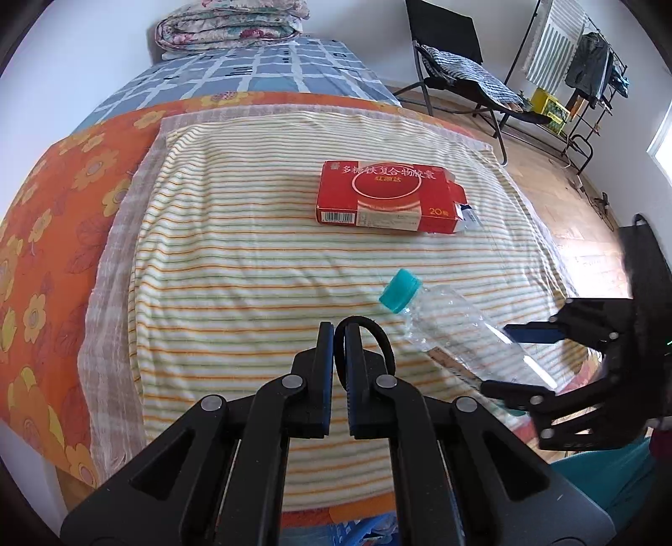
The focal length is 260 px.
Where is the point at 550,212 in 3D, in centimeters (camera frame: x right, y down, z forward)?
(115.2, -28.3, 102.2)

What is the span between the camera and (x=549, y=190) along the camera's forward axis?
46.33 inches

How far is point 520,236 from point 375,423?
1.208ft

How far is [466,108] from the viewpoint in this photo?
61.00 inches

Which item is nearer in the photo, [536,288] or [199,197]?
[199,197]

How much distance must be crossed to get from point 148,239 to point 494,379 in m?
0.308

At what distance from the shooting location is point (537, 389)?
11.7cm

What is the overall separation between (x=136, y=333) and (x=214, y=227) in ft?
0.393

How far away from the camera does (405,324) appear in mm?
205

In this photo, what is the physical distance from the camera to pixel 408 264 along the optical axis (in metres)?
0.240

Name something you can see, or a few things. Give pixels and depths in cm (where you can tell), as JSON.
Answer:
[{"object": "orange flowered sheet", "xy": [50, 234]}, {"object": "black chair", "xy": [448, 29]}, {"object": "black hair tie", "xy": [375, 336]}, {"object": "red box", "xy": [387, 197], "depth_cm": 23.4}, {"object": "bottle", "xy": [454, 323]}, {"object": "blue checked cover", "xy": [261, 67], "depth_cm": 61.3}]

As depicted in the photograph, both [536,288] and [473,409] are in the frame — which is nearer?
[473,409]

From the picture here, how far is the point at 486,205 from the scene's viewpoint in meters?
0.328

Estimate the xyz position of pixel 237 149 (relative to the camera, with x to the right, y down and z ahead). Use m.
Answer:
(-0.126, -0.147, 0.287)

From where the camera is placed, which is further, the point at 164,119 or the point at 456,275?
the point at 164,119

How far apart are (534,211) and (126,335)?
2.019ft

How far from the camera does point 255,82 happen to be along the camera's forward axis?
526 mm

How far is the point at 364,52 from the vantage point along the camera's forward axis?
1266 mm
